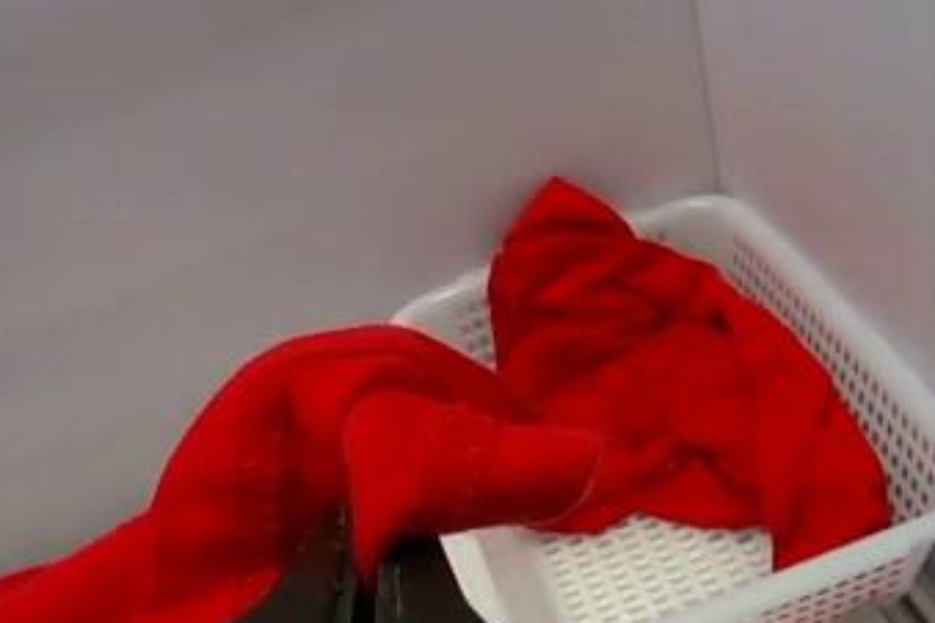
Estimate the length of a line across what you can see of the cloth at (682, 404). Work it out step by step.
True size ≈ 17.3 cm
Endpoints: (614, 522), (744, 298)
Apparent size = √((744 - 614)² + (522 - 298)²) = 259 px
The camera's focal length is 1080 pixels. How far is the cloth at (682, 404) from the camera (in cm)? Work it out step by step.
Distance from the camera = focal length × true size / apparent size = 1080 × 17.3 / 259 = 72.1 cm
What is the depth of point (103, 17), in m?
0.62
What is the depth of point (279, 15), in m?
0.64
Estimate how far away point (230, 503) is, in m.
0.15
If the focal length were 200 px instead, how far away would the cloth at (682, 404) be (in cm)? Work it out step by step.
Distance from the camera = focal length × true size / apparent size = 200 × 17.3 / 259 = 13.4 cm
